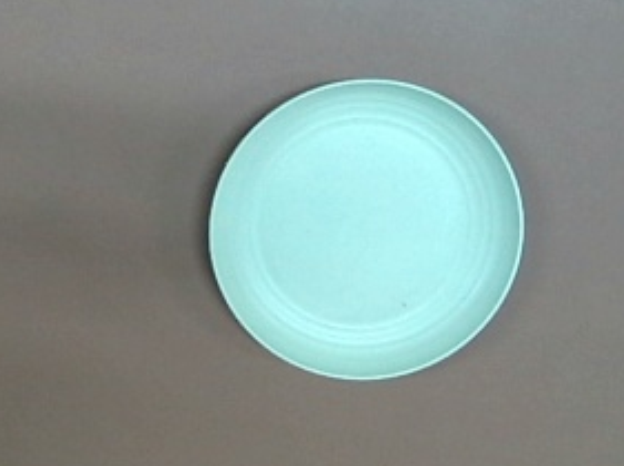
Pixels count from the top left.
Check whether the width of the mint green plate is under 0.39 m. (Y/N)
Y.
